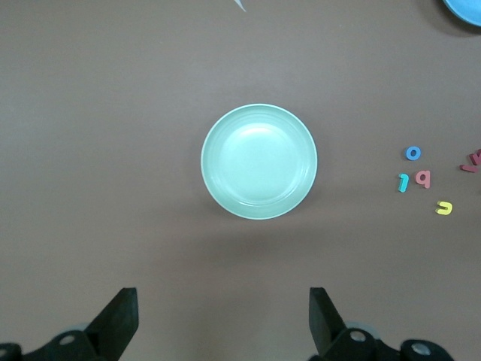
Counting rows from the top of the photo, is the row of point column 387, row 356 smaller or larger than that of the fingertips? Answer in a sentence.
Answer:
The row number is larger for point column 387, row 356.
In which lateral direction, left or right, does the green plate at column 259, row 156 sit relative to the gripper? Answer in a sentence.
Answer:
The green plate at column 259, row 156 lies to the gripper's right.
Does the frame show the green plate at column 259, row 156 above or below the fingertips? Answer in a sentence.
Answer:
The green plate at column 259, row 156 appears above the fingertips in the frame.
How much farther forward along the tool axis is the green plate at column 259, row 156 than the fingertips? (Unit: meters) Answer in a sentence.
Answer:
The remaining forward travel before the fingers are even with the green plate at column 259, row 156 is 0.357 meters.
